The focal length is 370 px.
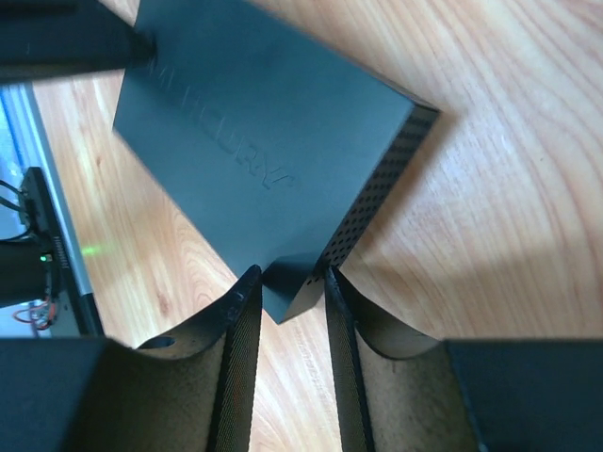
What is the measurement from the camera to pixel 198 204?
0.172 meters

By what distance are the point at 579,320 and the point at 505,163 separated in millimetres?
51

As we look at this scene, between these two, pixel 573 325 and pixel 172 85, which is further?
pixel 172 85

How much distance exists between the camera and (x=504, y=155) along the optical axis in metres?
0.112

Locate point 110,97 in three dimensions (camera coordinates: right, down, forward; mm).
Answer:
(-137, -93, 265)

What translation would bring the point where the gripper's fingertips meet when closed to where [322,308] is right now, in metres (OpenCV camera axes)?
(0.013, 0.018, 0.016)

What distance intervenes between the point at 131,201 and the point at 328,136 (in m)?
0.194

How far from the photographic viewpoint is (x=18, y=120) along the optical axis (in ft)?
1.306

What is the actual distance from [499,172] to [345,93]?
0.179 ft

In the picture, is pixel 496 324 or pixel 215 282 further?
pixel 215 282

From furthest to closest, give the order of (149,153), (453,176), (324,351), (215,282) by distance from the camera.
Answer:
(215,282), (149,153), (324,351), (453,176)

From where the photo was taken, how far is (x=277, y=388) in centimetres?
19.2

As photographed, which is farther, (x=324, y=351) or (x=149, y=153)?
(x=149, y=153)

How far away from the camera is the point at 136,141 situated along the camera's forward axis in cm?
20.0

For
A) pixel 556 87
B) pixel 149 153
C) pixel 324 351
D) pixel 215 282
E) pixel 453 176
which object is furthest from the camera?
pixel 215 282

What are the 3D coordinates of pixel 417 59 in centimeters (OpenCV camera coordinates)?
(4.1, -5.7, 12.4)

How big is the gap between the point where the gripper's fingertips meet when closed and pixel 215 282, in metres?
0.081

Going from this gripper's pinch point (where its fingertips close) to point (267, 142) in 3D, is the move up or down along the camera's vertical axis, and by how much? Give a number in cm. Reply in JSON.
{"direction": "up", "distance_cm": 5.2}

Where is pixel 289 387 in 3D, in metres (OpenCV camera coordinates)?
(-0.004, 0.083, 0.185)

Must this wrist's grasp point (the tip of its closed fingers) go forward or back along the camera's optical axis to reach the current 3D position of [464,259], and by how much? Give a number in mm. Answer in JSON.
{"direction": "back", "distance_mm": 26}

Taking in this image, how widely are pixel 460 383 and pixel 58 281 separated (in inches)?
15.92

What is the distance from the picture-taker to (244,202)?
0.152m

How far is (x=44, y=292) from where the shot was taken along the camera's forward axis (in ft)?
1.148

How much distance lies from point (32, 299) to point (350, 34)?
0.376 meters

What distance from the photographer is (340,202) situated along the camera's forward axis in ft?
0.402

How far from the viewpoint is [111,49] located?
6.46 inches

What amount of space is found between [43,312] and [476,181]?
16.78 inches
